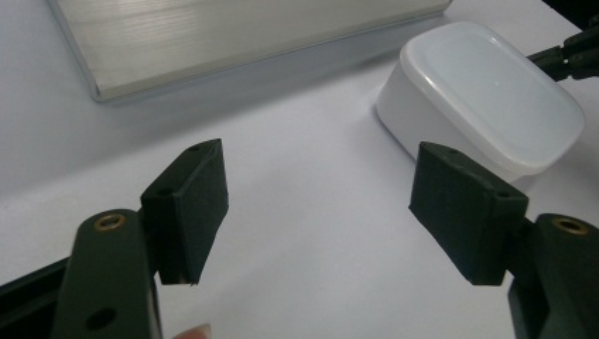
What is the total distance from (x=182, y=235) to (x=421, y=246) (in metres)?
0.181

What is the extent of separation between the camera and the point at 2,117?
0.611 ft

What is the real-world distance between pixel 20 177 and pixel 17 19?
135mm

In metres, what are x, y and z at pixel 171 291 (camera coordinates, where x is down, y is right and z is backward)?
(0.065, -0.068, -0.162)

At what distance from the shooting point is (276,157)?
0.220 m

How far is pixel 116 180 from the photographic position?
0.606 ft

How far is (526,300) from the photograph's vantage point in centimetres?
6.6

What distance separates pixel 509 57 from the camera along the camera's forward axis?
23.9 cm

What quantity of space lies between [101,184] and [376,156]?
0.624 feet

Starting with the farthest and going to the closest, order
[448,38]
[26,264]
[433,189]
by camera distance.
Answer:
[448,38] → [26,264] → [433,189]

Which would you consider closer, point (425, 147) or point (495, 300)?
point (425, 147)

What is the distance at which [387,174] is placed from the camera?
0.236 m

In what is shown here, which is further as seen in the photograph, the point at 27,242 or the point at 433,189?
the point at 27,242

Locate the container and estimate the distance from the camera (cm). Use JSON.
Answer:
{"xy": [488, 91], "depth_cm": 21.0}

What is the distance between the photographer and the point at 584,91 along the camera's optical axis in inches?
14.50

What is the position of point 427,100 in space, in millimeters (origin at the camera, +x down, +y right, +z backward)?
(-47, 86, -207)

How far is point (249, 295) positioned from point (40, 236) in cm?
11.5

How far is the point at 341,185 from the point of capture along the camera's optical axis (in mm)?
221
